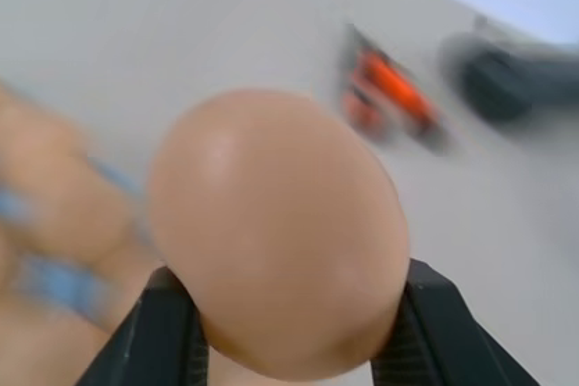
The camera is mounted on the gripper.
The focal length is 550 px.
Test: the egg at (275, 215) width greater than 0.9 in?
yep

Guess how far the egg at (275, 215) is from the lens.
0.073 m

